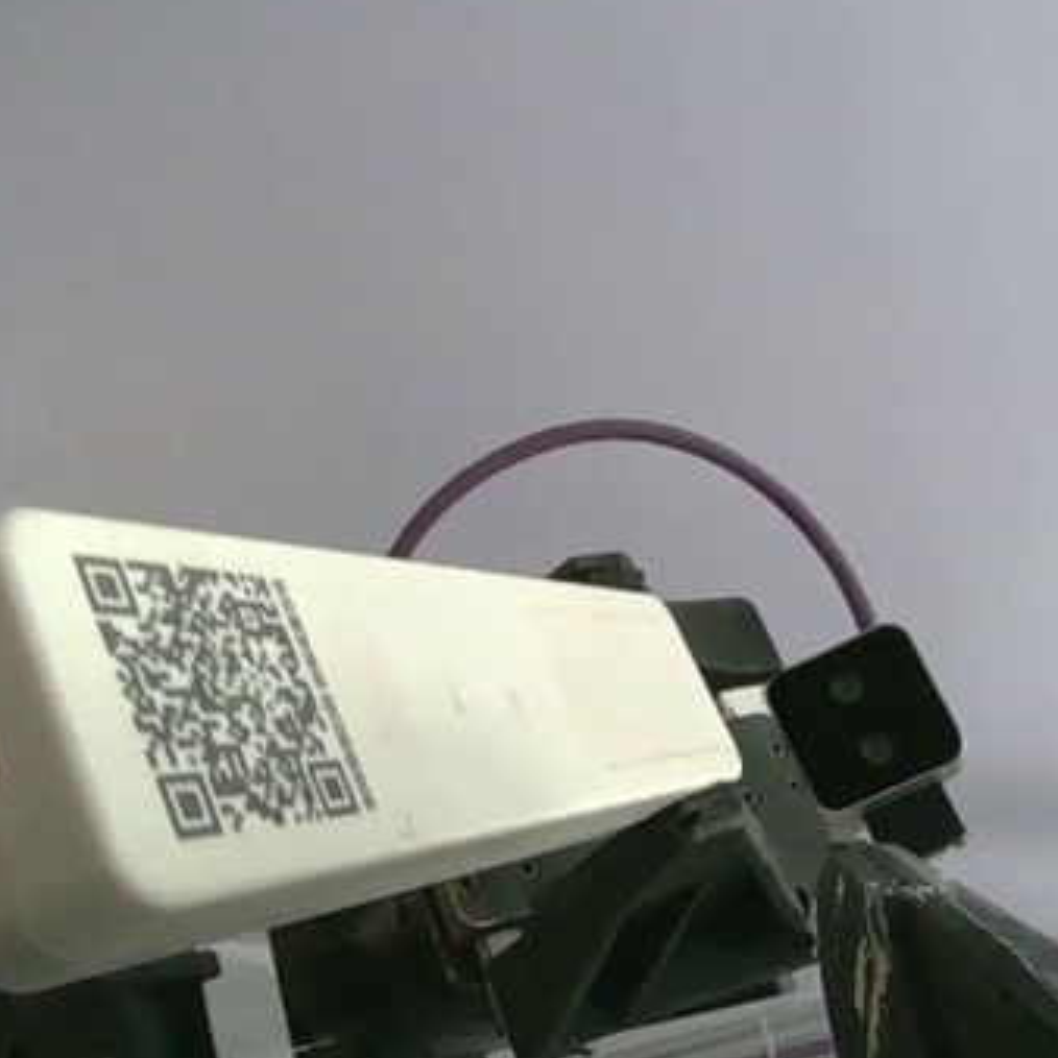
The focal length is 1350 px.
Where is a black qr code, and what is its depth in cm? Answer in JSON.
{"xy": [245, 743], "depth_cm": 11.3}
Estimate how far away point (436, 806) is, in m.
0.13
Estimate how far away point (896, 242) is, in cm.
77.1
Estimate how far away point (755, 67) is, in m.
0.74
